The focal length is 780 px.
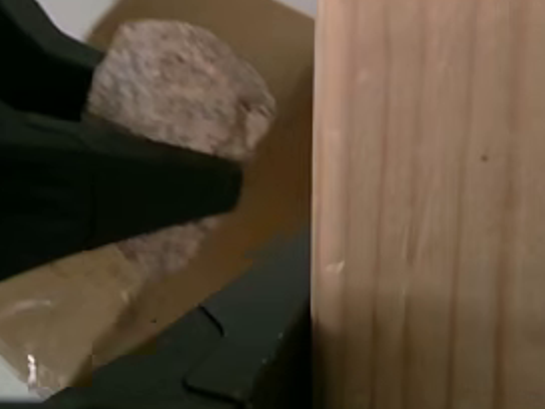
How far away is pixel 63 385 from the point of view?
28.0 centimetres

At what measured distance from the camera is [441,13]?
0.197 feet

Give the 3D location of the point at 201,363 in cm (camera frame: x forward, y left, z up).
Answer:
(6.8, 0.5, -1.3)

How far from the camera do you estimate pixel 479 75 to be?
0.060m

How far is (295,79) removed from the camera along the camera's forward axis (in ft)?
1.040

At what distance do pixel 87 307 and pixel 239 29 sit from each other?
0.385 ft

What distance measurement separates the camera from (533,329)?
0.219 ft

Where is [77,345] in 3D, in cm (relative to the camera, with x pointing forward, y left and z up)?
(28.2, 6.2, -4.5)

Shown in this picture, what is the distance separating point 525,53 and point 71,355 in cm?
24.5

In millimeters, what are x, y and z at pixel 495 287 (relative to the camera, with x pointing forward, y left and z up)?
(66, -19, -7)

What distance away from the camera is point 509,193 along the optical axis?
0.063m

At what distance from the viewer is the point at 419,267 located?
0.222ft

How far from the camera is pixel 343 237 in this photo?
7.1cm

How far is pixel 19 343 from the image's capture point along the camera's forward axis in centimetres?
28.4

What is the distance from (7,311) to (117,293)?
36 millimetres

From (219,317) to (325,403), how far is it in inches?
0.50
